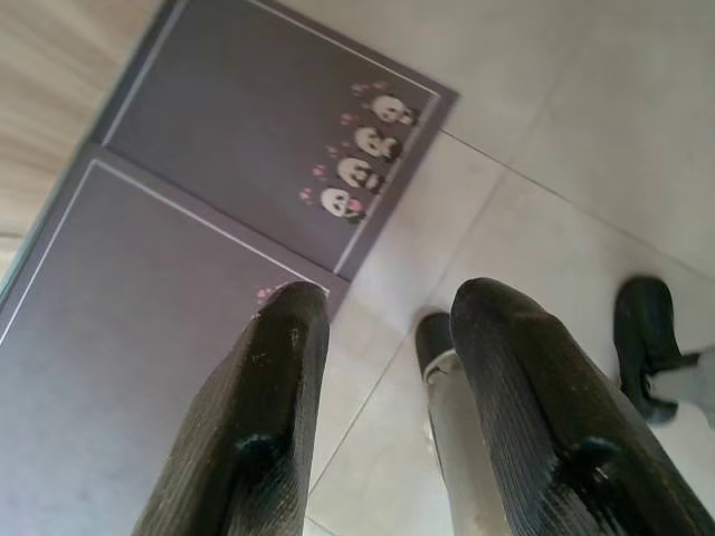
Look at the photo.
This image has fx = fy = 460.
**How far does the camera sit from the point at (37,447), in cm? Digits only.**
69.7

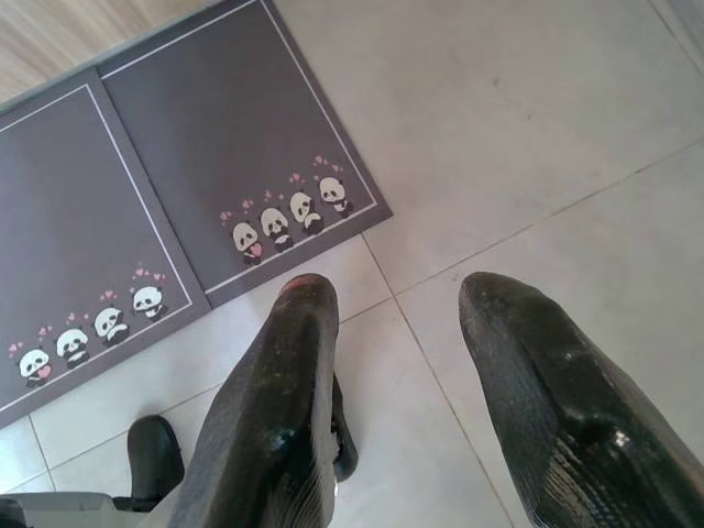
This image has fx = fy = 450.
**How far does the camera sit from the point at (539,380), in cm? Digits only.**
6.3

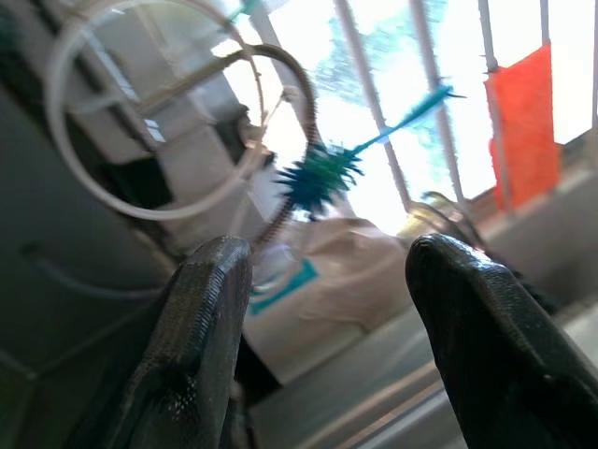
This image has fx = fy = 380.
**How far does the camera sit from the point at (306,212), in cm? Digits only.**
35.9

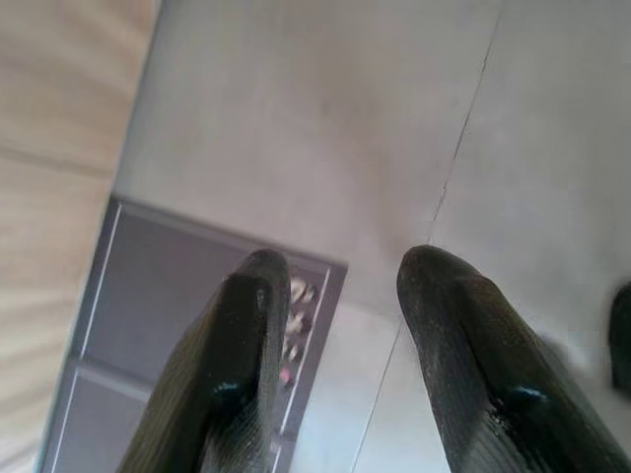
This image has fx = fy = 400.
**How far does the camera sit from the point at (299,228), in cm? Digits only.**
67.1

